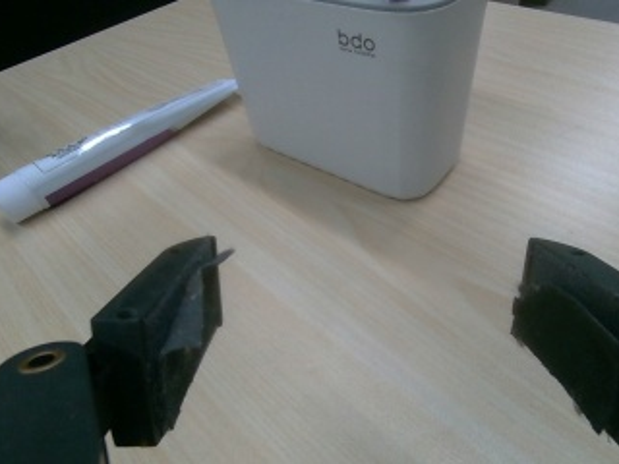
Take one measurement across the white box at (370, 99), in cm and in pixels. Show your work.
Physical size ≈ 14.3 cm
Opposite edges: (242, 99), (467, 99)
Size in pixels = 467 - 242 = 225 px
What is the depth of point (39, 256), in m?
0.254
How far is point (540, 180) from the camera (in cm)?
25.7
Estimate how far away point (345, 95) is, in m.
0.226
